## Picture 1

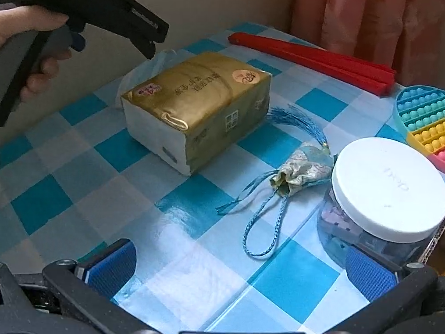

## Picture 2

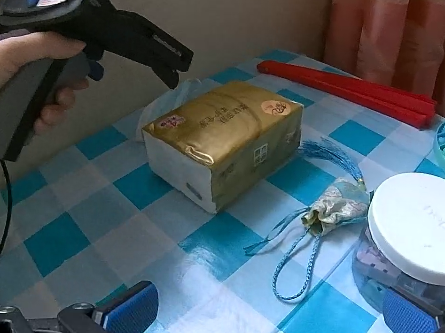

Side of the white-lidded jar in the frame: right.
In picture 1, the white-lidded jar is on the right.
